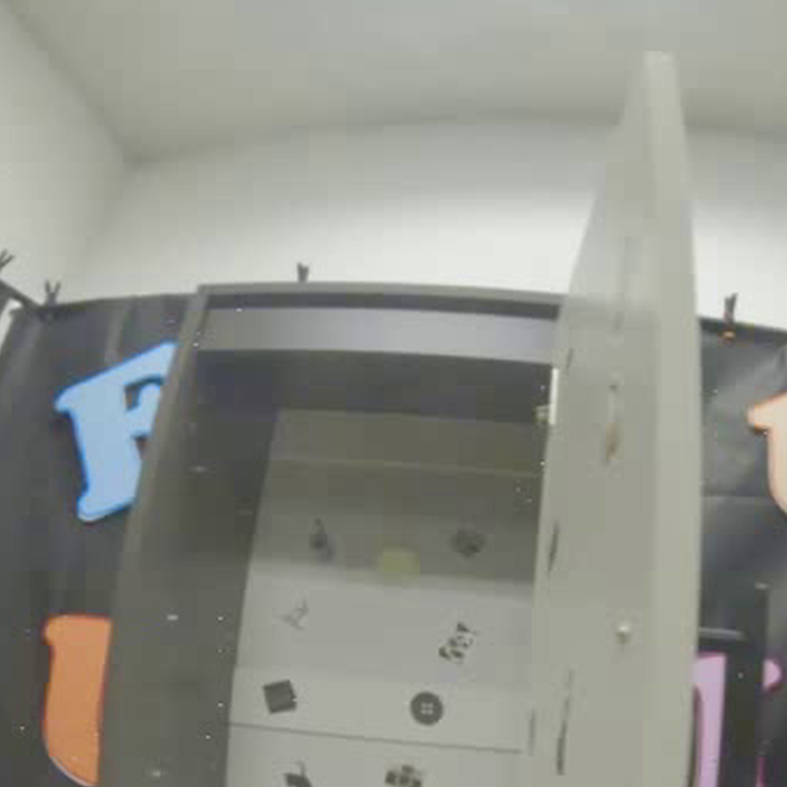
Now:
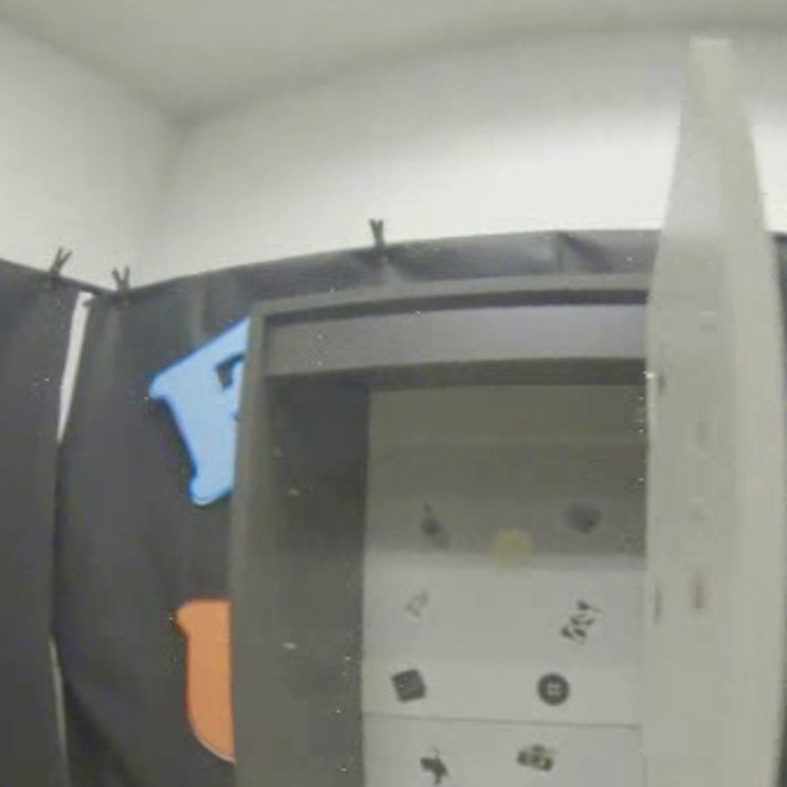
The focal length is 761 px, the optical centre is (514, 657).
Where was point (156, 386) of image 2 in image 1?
[63, 400]
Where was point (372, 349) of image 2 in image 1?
[303, 335]
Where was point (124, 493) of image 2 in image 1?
[12, 502]
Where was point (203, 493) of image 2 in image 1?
[91, 509]
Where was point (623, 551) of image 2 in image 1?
[505, 576]
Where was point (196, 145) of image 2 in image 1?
[142, 176]
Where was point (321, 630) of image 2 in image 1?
[198, 631]
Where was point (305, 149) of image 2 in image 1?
[244, 195]
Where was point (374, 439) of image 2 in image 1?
[275, 453]
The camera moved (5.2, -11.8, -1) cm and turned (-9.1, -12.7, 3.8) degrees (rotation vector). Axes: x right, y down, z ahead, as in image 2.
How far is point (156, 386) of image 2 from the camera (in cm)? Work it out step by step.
In image 1: (63, 400)
Lens distortion: too large to triangulate
Depth ≈ 127.2 cm
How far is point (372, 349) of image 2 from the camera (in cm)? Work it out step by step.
In image 1: (303, 335)
Lens distortion: too large to triangulate
Depth ≈ 61.5 cm
